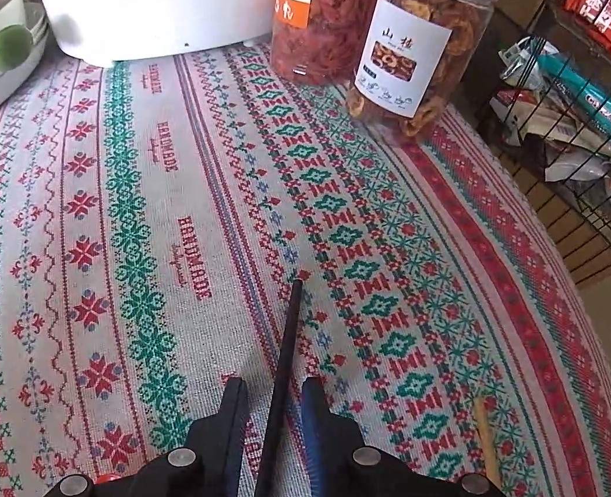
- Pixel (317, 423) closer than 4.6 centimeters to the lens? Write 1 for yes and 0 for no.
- 0
